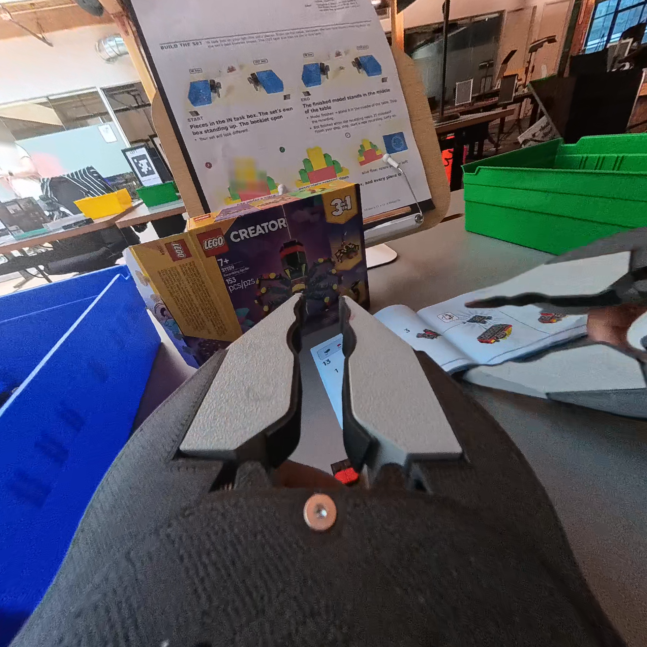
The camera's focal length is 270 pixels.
**Question:** I want to know how far the surface at [558, 587] is from the camera.
(1) 0.04 meters
(2) 0.02 meters
**Answer:** 1

**Question:** Estimate the camera's range to the surface at [214, 358].
(1) 0.37 meters
(2) 0.18 meters
(3) 0.74 meters
(4) 0.09 meters
**Answer:** 4

**Question:** What's the distance to the surface at [123, 150] from the camera position?
(1) 2.16 meters
(2) 1.15 meters
**Answer:** 1

**Question:** From the camera, how far is the surface at [454, 141]?
(1) 3.02 meters
(2) 1.81 meters
**Answer:** 2

